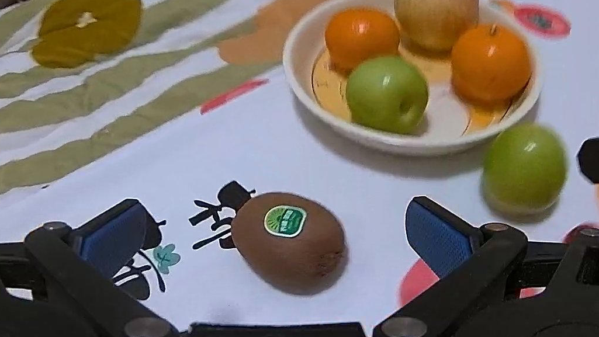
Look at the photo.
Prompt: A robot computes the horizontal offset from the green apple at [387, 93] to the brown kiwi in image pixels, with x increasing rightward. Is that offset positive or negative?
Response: Negative

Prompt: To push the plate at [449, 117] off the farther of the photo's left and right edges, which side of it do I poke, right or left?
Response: Right

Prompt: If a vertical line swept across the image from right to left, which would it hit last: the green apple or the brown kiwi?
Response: The brown kiwi

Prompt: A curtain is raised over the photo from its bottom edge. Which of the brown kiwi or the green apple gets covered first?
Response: The brown kiwi

